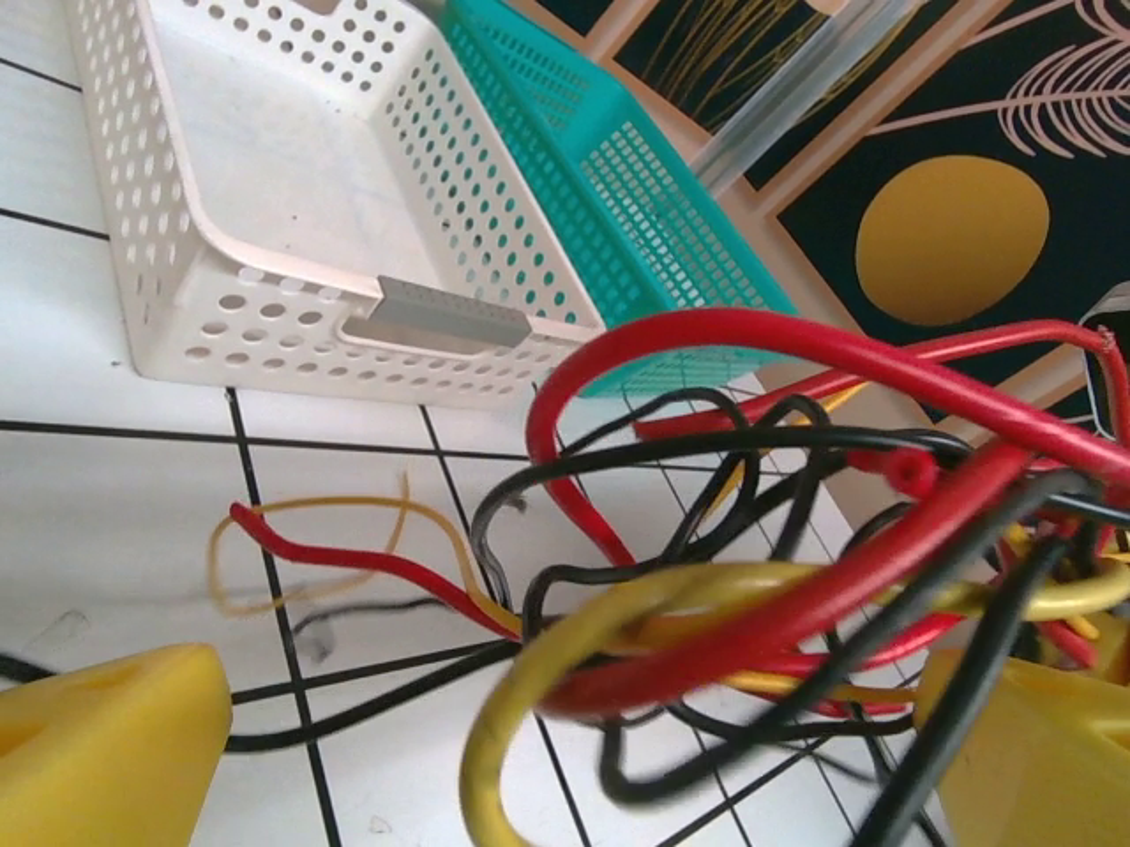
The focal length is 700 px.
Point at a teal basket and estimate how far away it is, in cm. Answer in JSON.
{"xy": [680, 254], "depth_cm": 64.2}
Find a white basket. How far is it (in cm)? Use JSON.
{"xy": [331, 230], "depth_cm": 39.5}
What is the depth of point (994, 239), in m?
0.69
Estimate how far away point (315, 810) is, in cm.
21.5
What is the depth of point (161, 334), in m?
0.25
